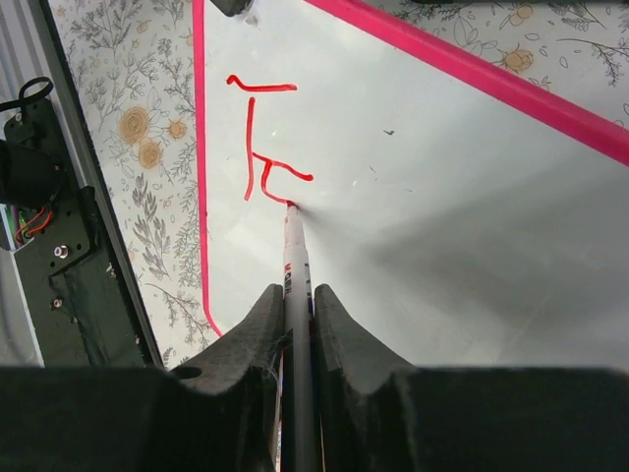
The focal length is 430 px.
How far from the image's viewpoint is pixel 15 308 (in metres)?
0.46

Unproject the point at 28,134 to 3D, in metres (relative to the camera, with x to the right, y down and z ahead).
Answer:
(-0.320, -0.114, 0.463)

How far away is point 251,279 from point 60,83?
1.299 ft

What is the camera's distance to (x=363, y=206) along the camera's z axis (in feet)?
0.56

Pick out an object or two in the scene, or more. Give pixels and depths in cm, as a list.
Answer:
- red strokes (251, 153): 19.4 cm
- white marker (297, 257): 15.6 cm
- board (471, 226): 14.2 cm

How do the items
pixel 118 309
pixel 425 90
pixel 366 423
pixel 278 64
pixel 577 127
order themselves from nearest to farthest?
pixel 366 423 → pixel 577 127 → pixel 425 90 → pixel 278 64 → pixel 118 309

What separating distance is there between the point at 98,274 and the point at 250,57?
34.6 centimetres

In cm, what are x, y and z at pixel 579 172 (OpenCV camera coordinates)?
(6.8, -1.6, 11.1)

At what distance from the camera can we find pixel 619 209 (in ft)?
0.36

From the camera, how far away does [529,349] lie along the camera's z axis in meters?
0.15

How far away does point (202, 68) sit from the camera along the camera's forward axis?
183 mm

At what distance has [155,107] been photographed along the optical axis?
429 mm

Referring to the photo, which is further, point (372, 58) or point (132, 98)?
point (132, 98)

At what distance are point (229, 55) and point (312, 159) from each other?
0.174 feet

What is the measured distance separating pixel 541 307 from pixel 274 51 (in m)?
0.13

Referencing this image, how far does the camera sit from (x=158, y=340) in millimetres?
397

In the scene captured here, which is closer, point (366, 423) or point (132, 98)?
point (366, 423)

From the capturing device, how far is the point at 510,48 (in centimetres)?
32.9
